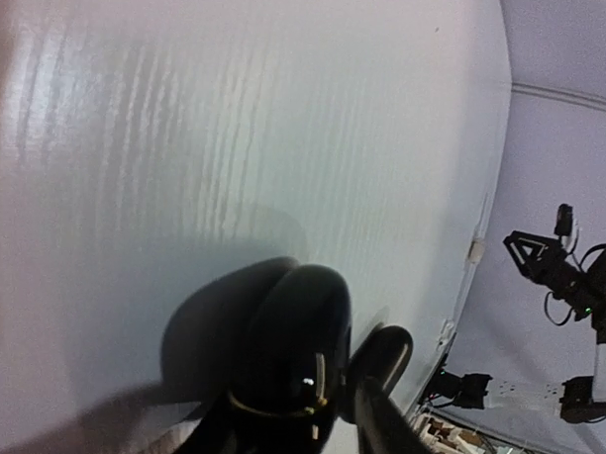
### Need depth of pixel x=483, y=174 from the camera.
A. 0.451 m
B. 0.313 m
A. 0.451 m

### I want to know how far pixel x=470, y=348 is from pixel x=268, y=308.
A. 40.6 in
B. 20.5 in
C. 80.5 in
A. 40.6 in

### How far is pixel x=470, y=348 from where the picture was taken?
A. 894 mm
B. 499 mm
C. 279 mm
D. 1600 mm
A. 894 mm

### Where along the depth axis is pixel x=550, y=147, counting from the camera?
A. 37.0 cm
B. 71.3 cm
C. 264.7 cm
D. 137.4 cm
B. 71.3 cm

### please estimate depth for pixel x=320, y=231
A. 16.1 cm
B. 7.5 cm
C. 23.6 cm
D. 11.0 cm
D. 11.0 cm

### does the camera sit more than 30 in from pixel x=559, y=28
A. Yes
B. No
B. No

